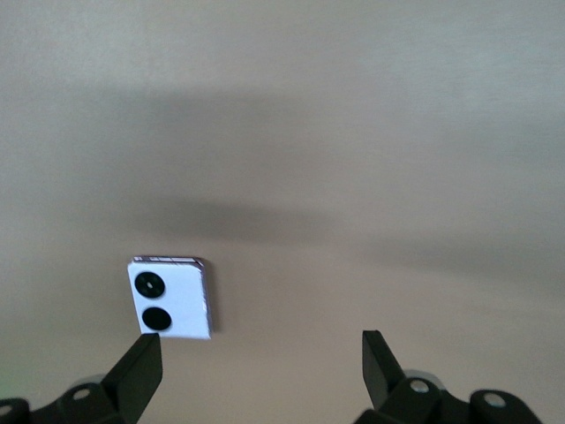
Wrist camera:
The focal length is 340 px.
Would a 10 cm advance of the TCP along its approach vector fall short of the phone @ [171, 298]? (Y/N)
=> Y
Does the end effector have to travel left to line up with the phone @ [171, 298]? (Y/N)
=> Y
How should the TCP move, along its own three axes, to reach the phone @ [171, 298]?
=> left 9.6 cm, down 4.0 cm and forward 16.0 cm
